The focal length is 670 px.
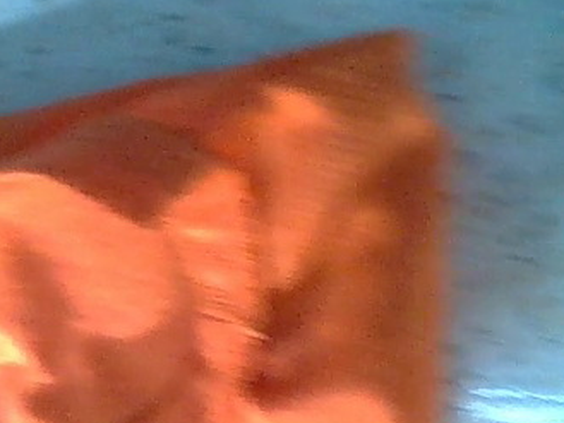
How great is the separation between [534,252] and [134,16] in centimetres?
8.4

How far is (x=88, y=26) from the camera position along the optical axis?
13.7cm

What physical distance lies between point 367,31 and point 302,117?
1.8cm

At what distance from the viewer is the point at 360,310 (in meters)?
0.121

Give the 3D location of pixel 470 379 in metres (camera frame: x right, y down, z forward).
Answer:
(0.034, 0.031, 0.125)

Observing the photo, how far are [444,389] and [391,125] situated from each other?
1.98 inches

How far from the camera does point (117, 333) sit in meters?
0.127

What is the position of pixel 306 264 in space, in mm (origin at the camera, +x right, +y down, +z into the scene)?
(4, 10, 120)

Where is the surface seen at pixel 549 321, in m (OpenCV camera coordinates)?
(0.044, 0.019, 0.118)

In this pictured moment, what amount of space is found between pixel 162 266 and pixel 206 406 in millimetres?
31

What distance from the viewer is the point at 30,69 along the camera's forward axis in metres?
0.145

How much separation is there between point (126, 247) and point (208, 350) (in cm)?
2.6

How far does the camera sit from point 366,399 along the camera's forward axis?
12.1cm

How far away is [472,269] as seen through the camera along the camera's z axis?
0.396 feet

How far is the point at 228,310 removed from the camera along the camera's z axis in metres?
0.122

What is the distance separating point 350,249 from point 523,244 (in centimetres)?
2.8

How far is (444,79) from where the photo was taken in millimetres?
115

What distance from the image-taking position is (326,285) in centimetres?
12.1
